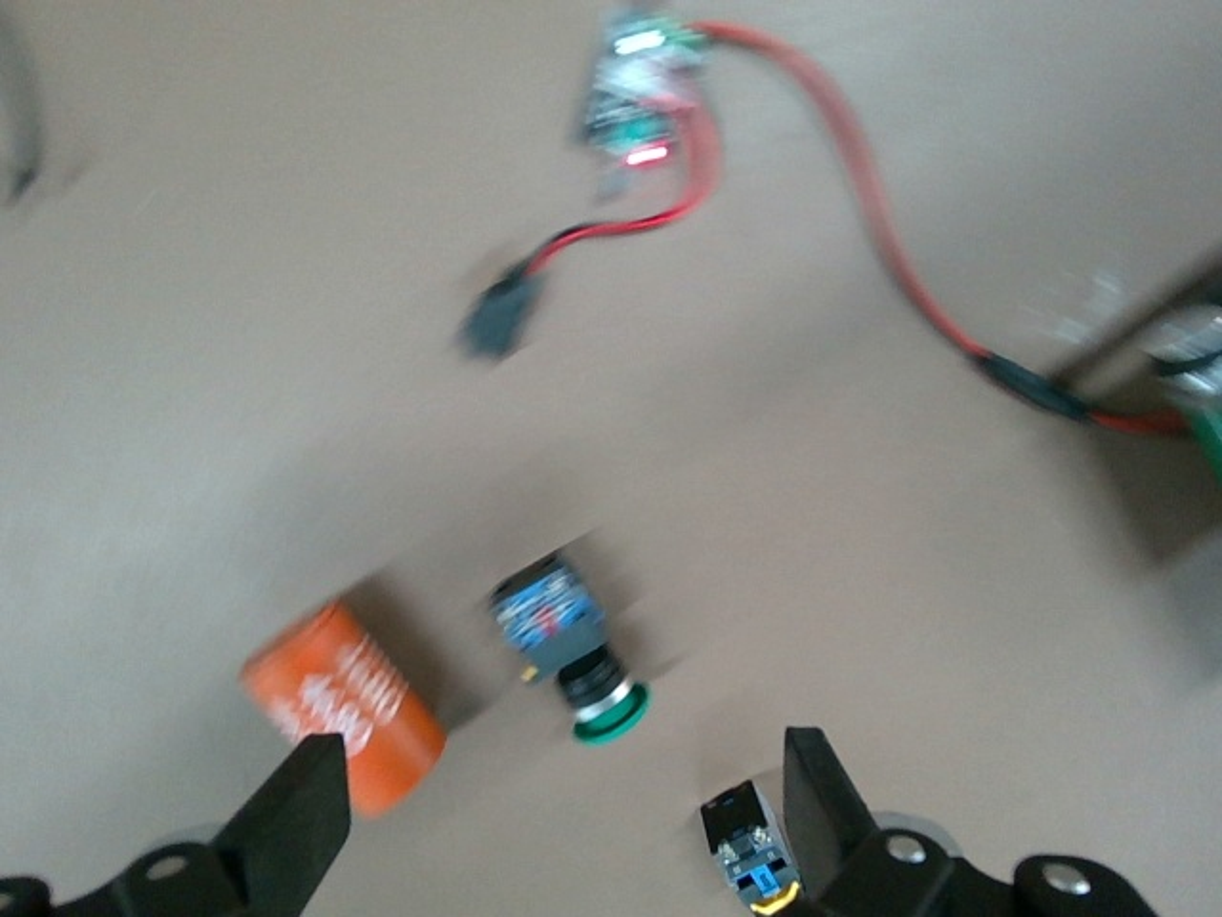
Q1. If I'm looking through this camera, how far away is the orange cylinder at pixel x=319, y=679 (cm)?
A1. 29 cm

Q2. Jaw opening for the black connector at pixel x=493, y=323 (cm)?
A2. 2 cm

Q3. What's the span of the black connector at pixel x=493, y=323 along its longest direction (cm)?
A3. 4 cm

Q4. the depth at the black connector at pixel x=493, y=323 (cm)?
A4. 29 cm

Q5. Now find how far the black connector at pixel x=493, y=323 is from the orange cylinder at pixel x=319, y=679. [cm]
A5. 16 cm

